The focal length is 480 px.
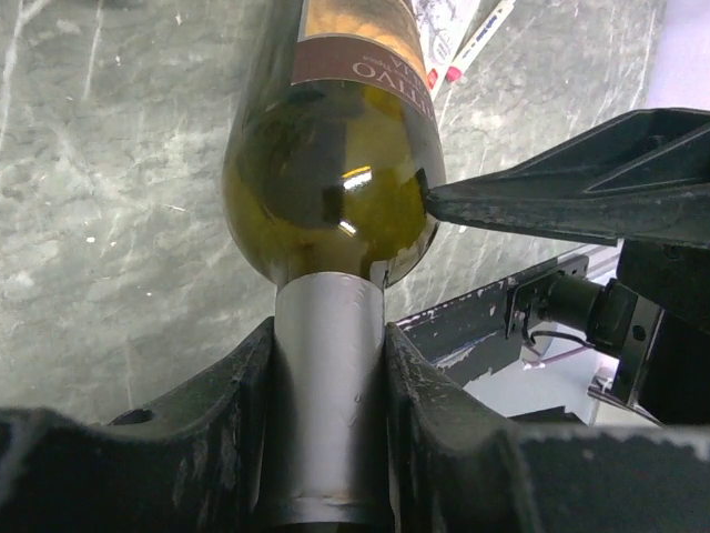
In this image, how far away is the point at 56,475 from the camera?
0.042 metres

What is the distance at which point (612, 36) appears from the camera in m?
0.568

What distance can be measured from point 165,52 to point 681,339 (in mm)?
260

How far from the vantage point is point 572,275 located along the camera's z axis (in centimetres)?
63.1

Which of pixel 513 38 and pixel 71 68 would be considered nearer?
pixel 71 68

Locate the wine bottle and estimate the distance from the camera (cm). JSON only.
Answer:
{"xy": [335, 189], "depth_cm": 12.4}

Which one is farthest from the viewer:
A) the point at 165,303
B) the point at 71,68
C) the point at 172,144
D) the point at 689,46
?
the point at 689,46

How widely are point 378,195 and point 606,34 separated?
57.4 cm

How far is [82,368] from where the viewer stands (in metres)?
0.258

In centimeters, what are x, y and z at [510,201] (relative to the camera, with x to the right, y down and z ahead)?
(3.8, -1.6, 11.8)

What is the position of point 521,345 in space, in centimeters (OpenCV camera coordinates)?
(21.3, 10.1, 61.0)

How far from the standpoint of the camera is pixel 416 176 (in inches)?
5.30

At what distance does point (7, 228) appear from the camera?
8.58 inches

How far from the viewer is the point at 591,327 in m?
0.562

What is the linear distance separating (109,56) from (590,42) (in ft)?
1.690

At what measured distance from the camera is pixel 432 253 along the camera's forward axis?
1.443 ft

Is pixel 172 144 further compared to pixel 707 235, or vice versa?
pixel 172 144

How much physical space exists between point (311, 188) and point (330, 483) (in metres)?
0.070
